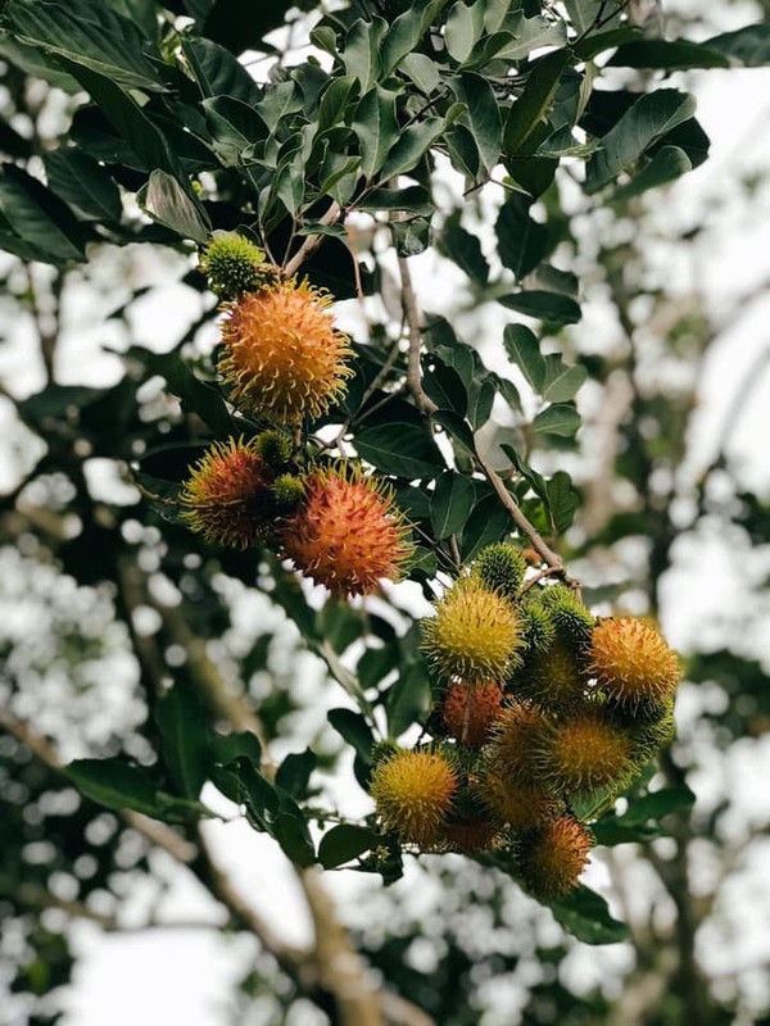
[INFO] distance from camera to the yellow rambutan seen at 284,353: 674 millimeters
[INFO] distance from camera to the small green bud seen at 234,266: 678 millimeters
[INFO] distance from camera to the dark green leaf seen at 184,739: 965 millimeters
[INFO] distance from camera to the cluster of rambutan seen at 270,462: 721 millimeters
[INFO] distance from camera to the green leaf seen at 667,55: 782 millimeters
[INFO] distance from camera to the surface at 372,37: 721 millimeters
